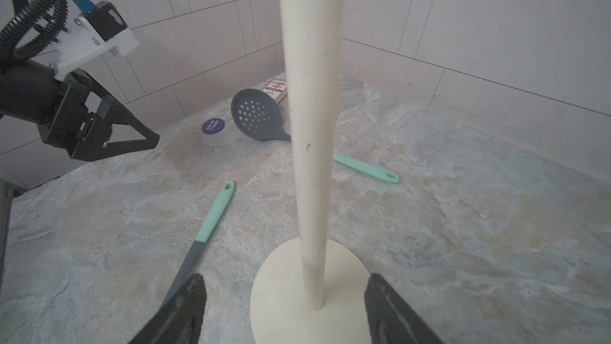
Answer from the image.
Robot self-check: advance 1.2 in in gripper direction; still short of the pole at (311, 113)?
No.
Side offset from my fingertips to the pole at (311, 113)? (in inches)
0.4 right
